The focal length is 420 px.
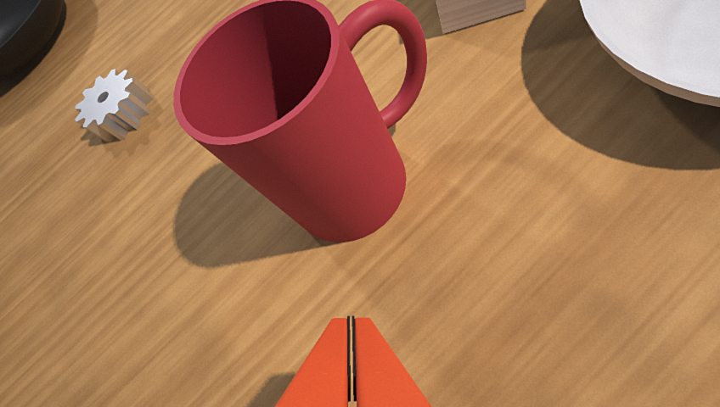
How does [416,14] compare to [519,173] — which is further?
[416,14]

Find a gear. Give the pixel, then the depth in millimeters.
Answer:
(114,106), 308 millimeters

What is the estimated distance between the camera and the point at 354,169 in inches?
6.81

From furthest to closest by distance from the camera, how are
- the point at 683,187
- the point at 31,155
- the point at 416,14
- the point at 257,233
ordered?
the point at 31,155
the point at 416,14
the point at 257,233
the point at 683,187

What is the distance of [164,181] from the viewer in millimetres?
289

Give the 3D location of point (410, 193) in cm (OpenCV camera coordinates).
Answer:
(2.7, -0.5, 22.3)

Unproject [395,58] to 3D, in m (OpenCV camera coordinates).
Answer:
(0.023, -0.093, 0.266)

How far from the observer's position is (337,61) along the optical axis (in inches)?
5.52

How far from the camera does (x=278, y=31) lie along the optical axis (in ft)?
0.584

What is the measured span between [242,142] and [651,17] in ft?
0.716

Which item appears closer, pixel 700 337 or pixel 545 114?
pixel 700 337

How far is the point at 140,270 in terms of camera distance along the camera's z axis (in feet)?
0.862

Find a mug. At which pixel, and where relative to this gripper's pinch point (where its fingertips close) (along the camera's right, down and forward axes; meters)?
(326, 134), offset (-0.009, -0.060, 0.029)

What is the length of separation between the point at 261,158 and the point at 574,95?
166 millimetres

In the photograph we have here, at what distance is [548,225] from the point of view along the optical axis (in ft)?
0.633

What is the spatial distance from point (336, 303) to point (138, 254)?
0.144m

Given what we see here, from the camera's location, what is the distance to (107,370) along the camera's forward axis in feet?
0.787

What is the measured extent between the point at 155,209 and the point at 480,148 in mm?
213

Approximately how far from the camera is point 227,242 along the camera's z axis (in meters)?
0.250
